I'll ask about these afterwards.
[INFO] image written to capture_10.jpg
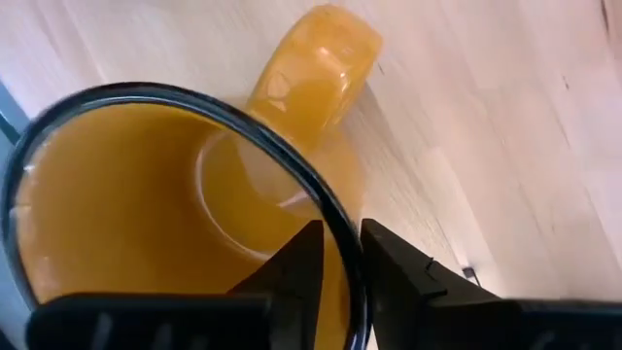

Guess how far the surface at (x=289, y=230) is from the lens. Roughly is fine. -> 19 cm
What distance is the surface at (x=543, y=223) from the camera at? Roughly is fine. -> 30 cm
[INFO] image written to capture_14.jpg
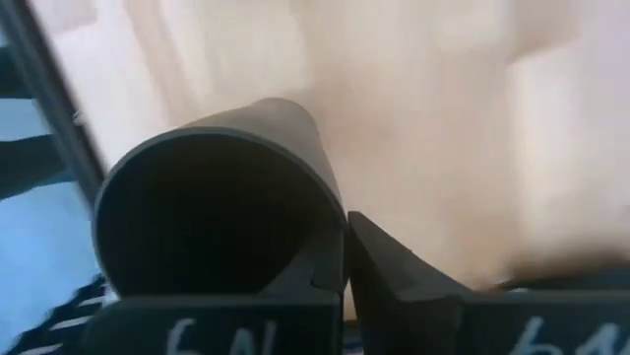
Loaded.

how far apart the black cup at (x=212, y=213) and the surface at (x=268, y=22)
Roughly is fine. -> 14 cm
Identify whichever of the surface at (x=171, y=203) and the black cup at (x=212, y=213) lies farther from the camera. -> the black cup at (x=212, y=213)
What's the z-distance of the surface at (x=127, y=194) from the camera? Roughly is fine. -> 11 cm
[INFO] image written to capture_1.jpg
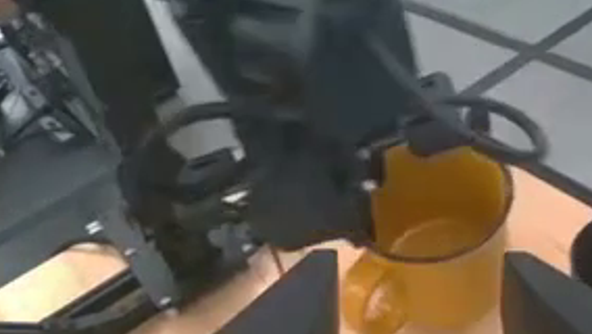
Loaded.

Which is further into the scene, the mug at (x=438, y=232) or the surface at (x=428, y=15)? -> the surface at (x=428, y=15)
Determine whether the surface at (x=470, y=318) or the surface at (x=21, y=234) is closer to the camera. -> the surface at (x=470, y=318)
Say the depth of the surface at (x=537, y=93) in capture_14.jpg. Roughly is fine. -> 23 cm
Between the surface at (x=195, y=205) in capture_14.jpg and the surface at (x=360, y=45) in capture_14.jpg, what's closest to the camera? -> the surface at (x=195, y=205) in capture_14.jpg
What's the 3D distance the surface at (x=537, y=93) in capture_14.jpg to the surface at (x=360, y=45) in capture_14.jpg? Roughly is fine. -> 13 cm
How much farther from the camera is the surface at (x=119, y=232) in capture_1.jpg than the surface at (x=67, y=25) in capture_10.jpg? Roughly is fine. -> 50 cm
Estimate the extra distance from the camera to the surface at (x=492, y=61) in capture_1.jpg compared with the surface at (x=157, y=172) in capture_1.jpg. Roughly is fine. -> 178 cm
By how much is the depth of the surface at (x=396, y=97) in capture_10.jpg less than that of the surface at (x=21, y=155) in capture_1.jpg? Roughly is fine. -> 205 cm
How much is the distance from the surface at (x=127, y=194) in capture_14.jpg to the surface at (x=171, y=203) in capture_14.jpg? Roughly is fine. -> 3 cm
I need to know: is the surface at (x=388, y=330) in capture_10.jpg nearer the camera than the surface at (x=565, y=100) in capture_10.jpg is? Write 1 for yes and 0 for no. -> 1
